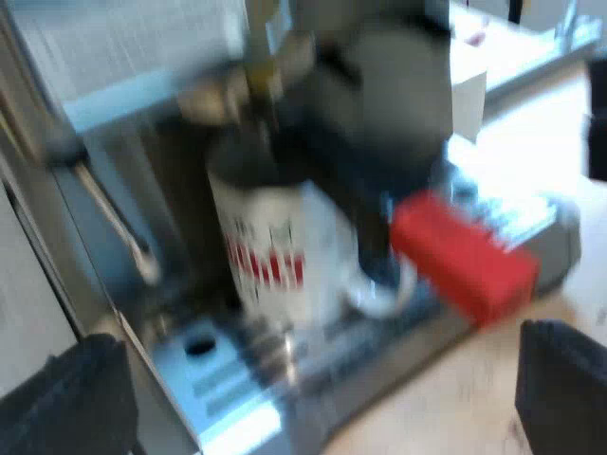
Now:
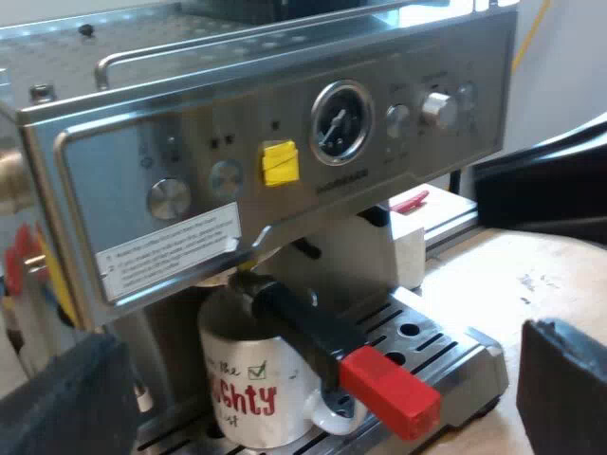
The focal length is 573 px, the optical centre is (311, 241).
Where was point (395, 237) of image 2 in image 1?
[453, 82]
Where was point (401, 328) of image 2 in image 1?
[456, 189]
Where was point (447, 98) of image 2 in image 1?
out of view
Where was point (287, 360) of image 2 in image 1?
[318, 220]
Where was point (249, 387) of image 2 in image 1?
[272, 252]
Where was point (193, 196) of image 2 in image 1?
out of view
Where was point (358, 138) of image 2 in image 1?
out of view
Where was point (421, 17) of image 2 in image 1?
out of view
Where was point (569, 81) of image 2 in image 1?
out of view
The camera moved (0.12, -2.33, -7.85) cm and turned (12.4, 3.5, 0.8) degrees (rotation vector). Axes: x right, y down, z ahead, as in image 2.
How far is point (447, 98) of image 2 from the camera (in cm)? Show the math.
Same point in image 1: out of view, so can't triangulate
Depth by eye ~ 33.7 cm
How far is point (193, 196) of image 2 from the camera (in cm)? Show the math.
Same point in image 1: out of view, so can't triangulate
Depth by eye ~ 26.0 cm
